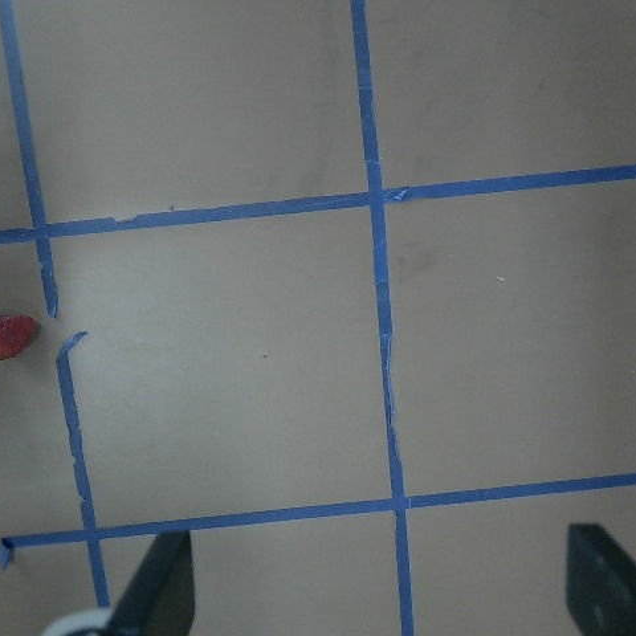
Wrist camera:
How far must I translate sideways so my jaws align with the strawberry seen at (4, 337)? 9.6 in to the left, more or less.
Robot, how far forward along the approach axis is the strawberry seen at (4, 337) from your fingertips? The strawberry seen at (4, 337): 10.7 in.
